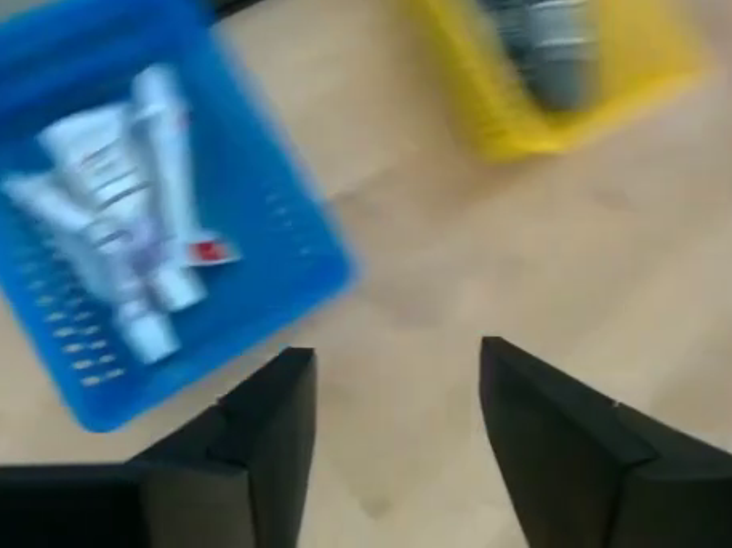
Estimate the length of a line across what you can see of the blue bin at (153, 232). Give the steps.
True span ≈ 15.0 cm
Edge pixels: (23, 14), (228, 358)
Span in pixels = √((228 - 23)² + (358 - 14)²) = 400 px
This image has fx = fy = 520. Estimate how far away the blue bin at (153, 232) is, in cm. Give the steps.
Depth = focal length × true span / span in pixels = 520 × 15.0 / 400 = 19.5 cm
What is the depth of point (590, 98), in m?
0.275
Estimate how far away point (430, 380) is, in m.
0.259
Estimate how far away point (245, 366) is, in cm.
24.2
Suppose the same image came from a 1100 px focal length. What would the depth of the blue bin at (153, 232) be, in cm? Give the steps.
Depth = focal length × true span / span in pixels = 1100 × 15.0 / 400 = 41.2 cm
